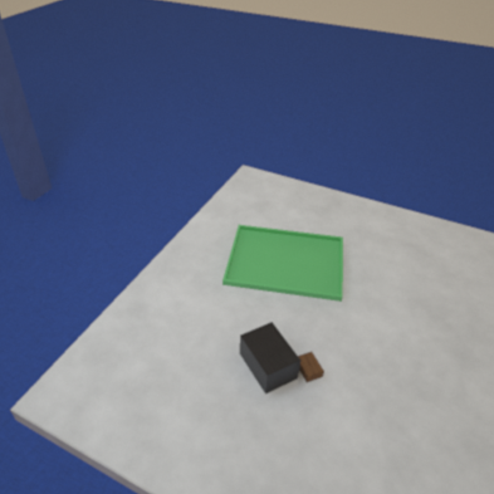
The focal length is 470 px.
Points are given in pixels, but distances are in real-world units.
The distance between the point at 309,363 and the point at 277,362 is 6 cm.
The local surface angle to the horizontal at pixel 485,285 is 0°.
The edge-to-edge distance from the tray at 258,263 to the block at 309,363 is 12 cm.
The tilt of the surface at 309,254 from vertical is 90°.
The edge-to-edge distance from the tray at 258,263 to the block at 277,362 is 10 cm.
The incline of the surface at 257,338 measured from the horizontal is 0°.
